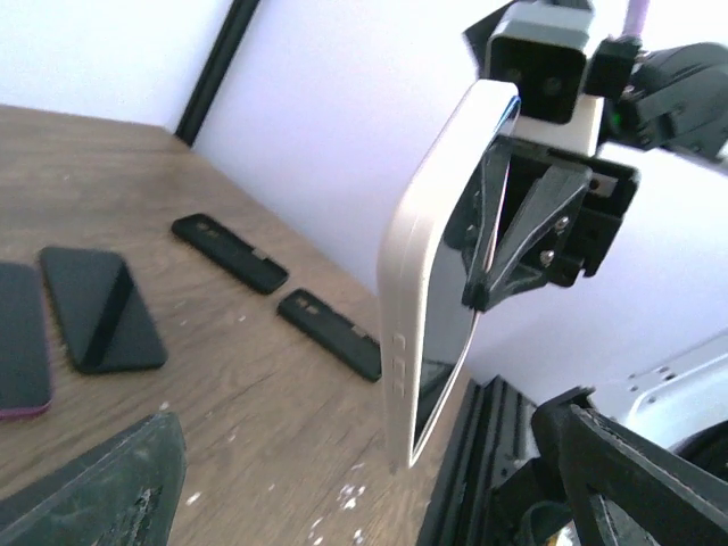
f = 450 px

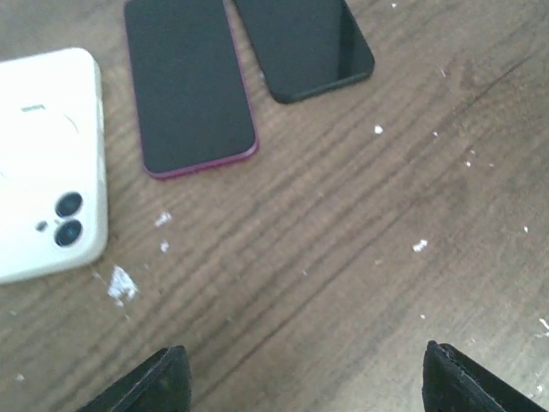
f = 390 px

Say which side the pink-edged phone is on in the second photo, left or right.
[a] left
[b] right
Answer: [a] left
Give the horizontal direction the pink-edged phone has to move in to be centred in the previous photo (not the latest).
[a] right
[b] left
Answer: [a] right
